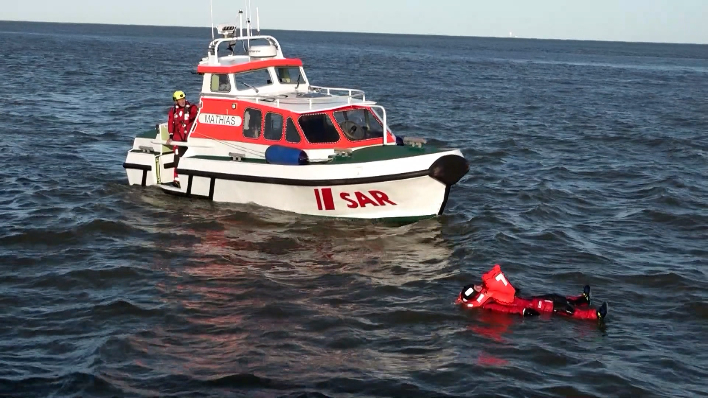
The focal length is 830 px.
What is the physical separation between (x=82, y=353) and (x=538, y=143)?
58.3 ft

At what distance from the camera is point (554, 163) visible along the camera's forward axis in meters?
21.3

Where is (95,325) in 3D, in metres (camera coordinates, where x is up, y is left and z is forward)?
(-1.58, 3.22, 10.29)

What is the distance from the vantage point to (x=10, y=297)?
11.1 metres

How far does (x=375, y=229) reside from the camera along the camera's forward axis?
559 inches

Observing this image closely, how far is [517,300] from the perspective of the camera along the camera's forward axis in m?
10.8

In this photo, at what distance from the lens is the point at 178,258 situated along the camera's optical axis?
1302cm

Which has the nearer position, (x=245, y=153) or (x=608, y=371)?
(x=608, y=371)

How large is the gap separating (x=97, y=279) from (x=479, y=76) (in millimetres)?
44373

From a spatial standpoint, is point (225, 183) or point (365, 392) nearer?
point (365, 392)

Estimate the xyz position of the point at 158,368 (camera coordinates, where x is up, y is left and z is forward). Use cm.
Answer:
(-186, 215, 909)

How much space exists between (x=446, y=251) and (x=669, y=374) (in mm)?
4873

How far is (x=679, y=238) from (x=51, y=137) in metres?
16.5

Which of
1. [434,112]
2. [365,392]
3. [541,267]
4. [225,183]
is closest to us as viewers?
[365,392]

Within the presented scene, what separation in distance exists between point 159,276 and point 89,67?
128 ft

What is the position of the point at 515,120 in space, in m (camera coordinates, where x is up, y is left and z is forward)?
(2.84, -5.84, 29.86)

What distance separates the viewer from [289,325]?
10422 millimetres

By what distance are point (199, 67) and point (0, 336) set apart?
7.48 metres

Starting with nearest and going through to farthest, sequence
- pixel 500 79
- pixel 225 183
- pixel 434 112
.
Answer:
pixel 225 183
pixel 434 112
pixel 500 79

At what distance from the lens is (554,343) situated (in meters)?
9.94

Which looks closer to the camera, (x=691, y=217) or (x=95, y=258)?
(x=95, y=258)

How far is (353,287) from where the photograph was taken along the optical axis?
11.8 m

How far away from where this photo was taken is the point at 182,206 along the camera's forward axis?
618 inches
